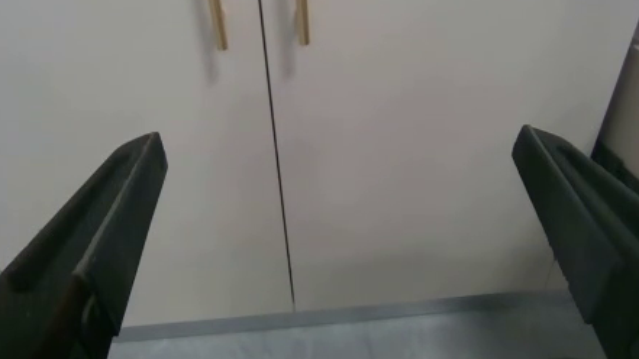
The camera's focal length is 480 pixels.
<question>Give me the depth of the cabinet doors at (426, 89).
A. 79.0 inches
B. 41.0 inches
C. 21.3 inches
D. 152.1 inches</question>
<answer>C</answer>
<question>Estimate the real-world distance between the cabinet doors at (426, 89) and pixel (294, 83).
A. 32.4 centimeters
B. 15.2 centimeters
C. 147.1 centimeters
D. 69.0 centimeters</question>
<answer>B</answer>
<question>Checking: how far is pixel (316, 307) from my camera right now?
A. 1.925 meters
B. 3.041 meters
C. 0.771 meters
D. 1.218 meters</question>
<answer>C</answer>
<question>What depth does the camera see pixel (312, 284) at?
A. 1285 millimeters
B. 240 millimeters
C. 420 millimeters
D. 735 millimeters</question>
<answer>D</answer>
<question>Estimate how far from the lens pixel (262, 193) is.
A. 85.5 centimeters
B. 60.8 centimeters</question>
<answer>B</answer>
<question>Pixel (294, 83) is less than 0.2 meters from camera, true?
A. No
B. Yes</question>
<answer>A</answer>
